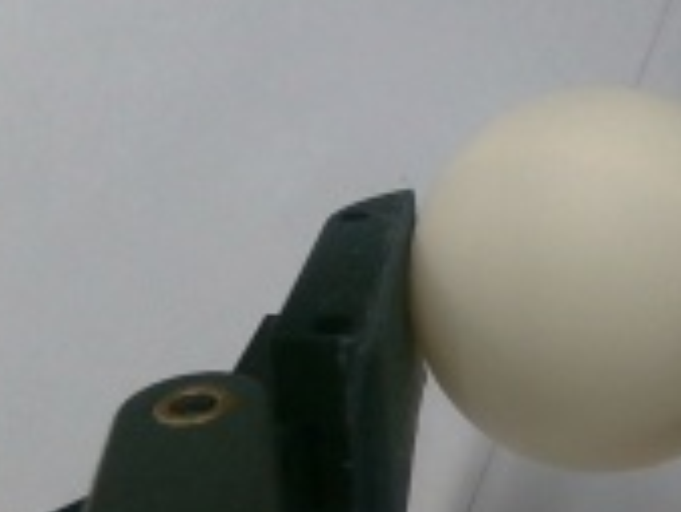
distance from camera to the surface at <183, 10> (cm) = 20.7
farther from lens, the surface at <26, 199> or the surface at <598, 163> = surface at <26, 199>
depth of the surface at <199, 308> (cm) = 16.4
depth to the surface at <566, 251> (cm) = 6.8
true distance the surface at <517, 304> to the surface at <183, 10> (cm) = 15.5
the surface at <566, 251> ↔ the surface at <316, 441> distance (cm) = 2.6
true distance the surface at <199, 308> to the surface at <26, 199> (cm) = 4.1
the surface at <517, 304> depth (cm) = 7.0
